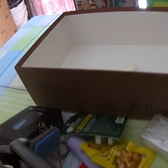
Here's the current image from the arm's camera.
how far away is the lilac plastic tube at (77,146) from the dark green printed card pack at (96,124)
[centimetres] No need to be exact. About 5 centimetres apart.
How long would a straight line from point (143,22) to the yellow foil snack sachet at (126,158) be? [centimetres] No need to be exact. 33 centimetres or so.
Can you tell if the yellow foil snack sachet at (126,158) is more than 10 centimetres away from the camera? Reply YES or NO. YES
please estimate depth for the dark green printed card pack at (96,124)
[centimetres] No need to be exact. Roughly 31 centimetres.
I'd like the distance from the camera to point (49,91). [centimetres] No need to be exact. It's about 34 centimetres away.
